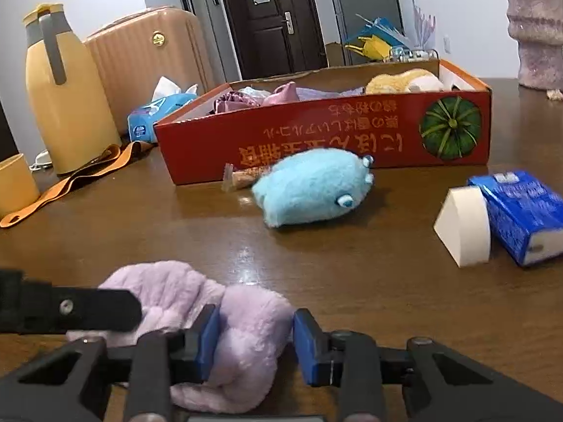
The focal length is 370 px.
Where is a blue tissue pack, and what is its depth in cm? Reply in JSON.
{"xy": [530, 216], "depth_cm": 16.5}
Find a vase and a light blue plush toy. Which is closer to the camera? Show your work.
Vase: at (538, 25), depth ≈ 42.4 cm
Light blue plush toy: at (312, 186), depth ≈ 25.0 cm
Comparison: 25.0 < 42.4
Answer: light blue plush toy
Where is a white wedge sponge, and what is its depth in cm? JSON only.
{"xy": [464, 225], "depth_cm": 17.9}
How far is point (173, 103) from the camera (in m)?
0.556
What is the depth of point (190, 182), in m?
0.385
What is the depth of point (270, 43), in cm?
439.4
